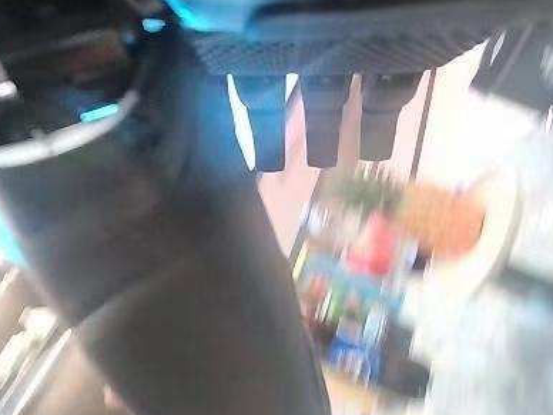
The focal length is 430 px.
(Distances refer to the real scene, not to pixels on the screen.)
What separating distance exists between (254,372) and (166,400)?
0.049 ft

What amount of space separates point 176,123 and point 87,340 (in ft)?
0.118

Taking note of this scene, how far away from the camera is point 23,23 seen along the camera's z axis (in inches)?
1.90

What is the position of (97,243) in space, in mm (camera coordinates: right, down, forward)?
(-23, 5, 56)

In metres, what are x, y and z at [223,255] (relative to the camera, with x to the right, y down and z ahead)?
(-0.008, 0.007, 0.062)

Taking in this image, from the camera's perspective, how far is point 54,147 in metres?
0.050

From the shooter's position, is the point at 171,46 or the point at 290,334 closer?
the point at 171,46

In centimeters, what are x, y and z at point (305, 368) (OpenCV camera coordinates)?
(0.5, 3.0, 8.1)

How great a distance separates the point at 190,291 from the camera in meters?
0.062

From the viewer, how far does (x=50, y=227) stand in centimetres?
5.5

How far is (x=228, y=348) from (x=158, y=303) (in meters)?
0.014

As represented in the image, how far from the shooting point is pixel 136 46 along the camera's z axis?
0.170 ft

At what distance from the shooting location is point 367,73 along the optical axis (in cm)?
8.2

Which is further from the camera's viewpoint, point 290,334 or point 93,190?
point 290,334

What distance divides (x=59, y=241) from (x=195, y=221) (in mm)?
18

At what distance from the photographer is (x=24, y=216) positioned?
5.5cm

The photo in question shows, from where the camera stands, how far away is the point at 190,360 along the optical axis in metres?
0.068

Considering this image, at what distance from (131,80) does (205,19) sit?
13 millimetres

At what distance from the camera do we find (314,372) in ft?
0.281
